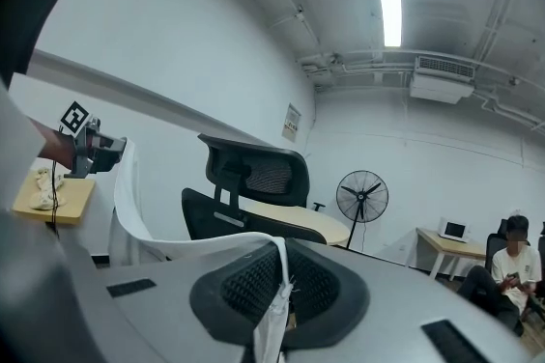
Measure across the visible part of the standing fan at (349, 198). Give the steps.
Physical size ≈ 74.1 cm
Endpoints: (337, 186), (372, 220)
Size in pixels = √((372 − 337)² + (220 − 186)²) = 49 px
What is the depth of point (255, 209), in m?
1.310
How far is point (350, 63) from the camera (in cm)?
209.1
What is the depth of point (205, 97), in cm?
115.3
